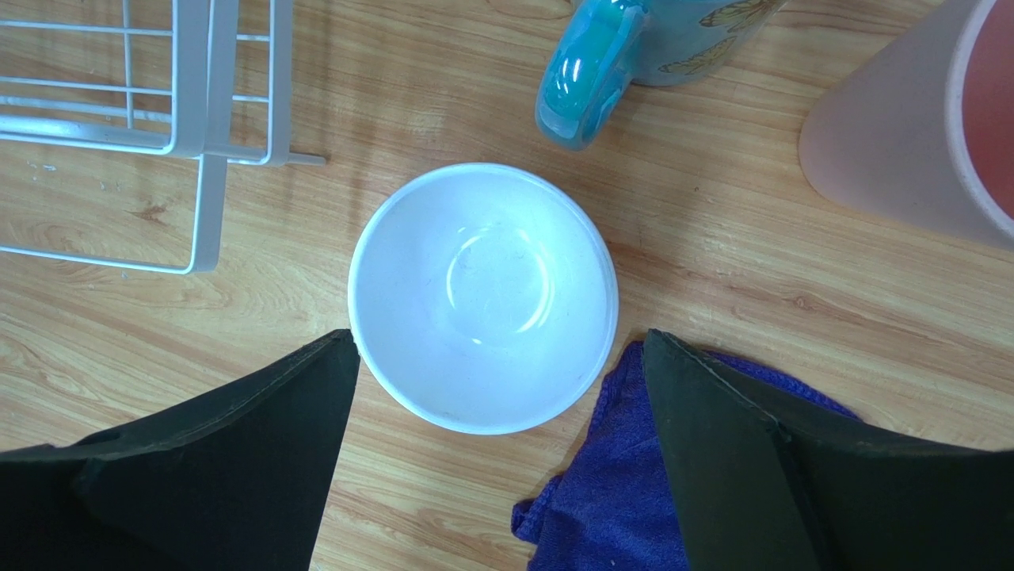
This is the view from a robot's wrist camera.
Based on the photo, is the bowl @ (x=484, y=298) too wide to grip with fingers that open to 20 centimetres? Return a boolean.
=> false
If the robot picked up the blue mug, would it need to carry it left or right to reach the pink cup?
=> right
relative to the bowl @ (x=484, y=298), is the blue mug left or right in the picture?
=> right
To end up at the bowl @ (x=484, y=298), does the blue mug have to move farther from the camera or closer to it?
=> farther
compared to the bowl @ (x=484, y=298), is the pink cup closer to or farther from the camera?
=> closer
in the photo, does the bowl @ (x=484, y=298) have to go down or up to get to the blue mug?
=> up
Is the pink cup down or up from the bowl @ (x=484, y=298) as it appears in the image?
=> up
